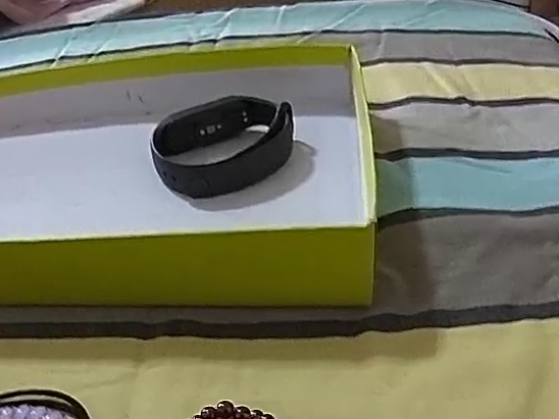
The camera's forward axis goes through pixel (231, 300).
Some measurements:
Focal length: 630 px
I need the 3D location of the black wristband in the camera's coordinate frame (x right, y down, z forward). What is it in meters?
Answer: (-0.004, -0.084, 0.286)
